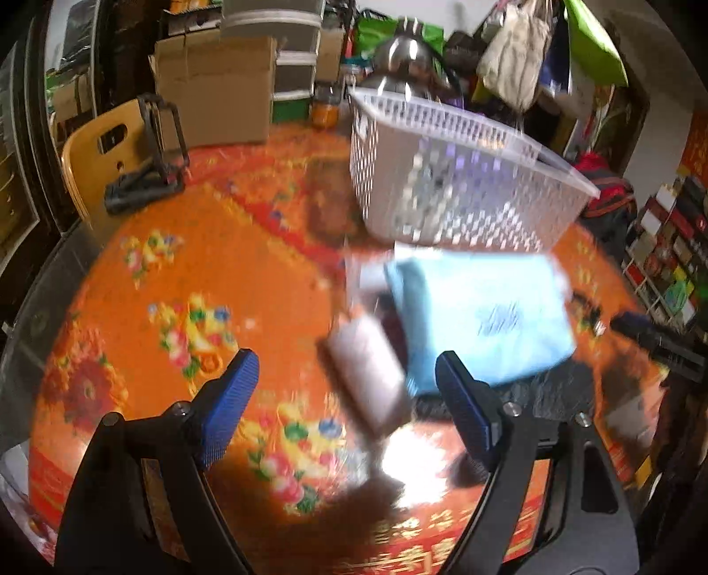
the orange flowered tablecloth at (186, 274) camera range:
8.2 in
more distant of the blurred greyish pack at (367, 376) / the steel kettle at (407, 53):
The steel kettle
the white perforated basket at (465, 186) vs the surface at (232, 488) nearer camera:
The surface at (232, 488)
depth to the light blue soft pack at (482, 319):
6.1 in
more distant of the surface at (473, 118) / the surface at (471, 422):
The surface at (473, 118)
the surface at (379, 54) or the surface at (475, 346) in front:
The surface at (475, 346)
camera range to the surface at (174, 256):
8.7 in
